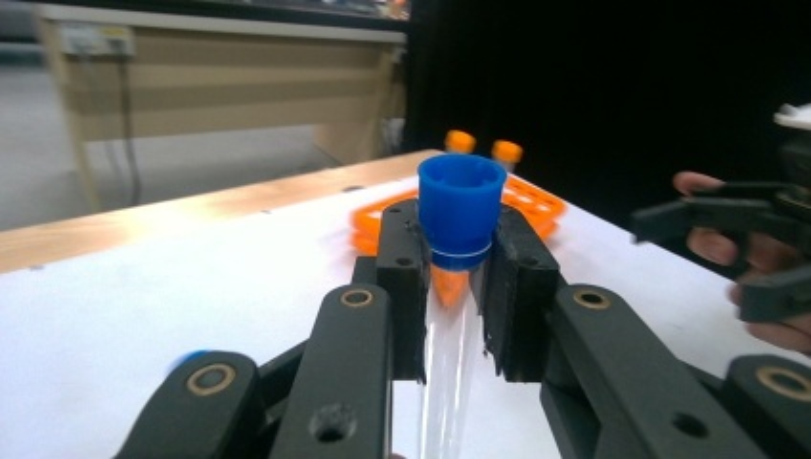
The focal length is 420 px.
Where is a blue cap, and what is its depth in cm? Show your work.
Position in the image: (463, 222)
Edges: (461, 155), (461, 268)
Size in the image = 268 - 155 = 113 px
True size ~ 2.6 cm
Distance from the camera = focal length * true size / size in the image = 420 * 2.6 / 113 = 9.7 cm
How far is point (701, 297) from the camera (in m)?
0.450
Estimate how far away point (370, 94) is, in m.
1.891
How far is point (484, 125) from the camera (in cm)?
145.7
